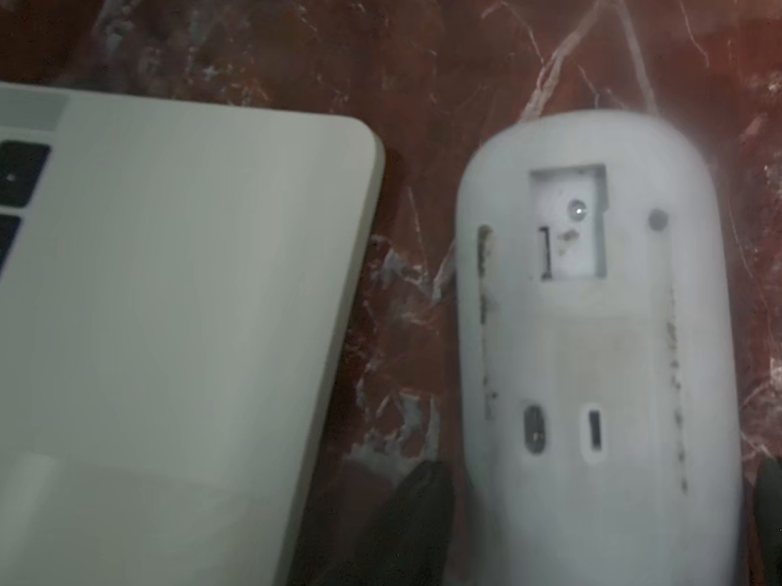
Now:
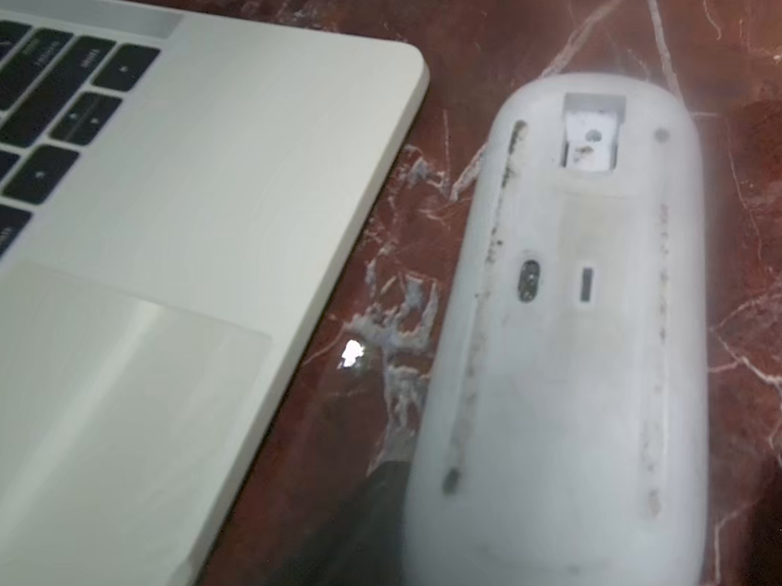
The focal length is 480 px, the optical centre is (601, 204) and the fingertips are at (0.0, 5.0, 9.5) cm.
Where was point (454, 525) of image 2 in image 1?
out of view
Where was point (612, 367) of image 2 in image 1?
[635, 522]
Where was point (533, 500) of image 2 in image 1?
out of view
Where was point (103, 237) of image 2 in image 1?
[42, 397]
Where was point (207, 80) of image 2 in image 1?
[116, 187]
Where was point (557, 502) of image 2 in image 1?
out of view
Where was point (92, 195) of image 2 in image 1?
[11, 347]
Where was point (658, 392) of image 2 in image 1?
[685, 548]
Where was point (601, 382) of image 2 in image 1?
[626, 539]
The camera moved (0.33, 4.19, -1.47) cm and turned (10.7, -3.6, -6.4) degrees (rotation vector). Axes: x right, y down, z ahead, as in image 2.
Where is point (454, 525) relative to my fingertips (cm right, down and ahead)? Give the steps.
Match in image 1: out of view, so can't triangulate
Depth by eye ≈ 7.7 cm
Right of the camera ≈ -2.4 cm
Down from the camera ≈ 4.8 cm
From the fingertips = (right, down, depth) − fingertips = (-2.4, 4.8, 7.7) − (0.0, 5.0, 9.5) = (-2.4, -0.2, -1.8) cm
Between the fingers? maybe
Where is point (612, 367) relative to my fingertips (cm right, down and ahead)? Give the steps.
Match in image 1: (635, 522)
Lens distortion: small
With the camera's turn undone = (635, 522) rotated by (-10.7, 3.6, 6.4) degrees = (626, 677)
Shift in y = 677 − 367 = 310 px
Pixels from centre = 677 − 204 = 473 px
Depth = (focal length × move down − pixels from centre × move ahead) / shift = (480 × 4.19 − 473 × (-1.47)) / 310 = (2011.2 − (-695.31)) / 310 = 2706.51 / 310 = 8.7 cm
Right of the camera ≈ 0.2 cm
Down from the camera ≈ 2.8 cm
From the fingertips = (right, down, depth) − fingertips = (0.2, 2.8, 8.7) − (0.0, 5.0, 9.5) = (0.2, -2.2, -0.8) cm
Between the fingers? no
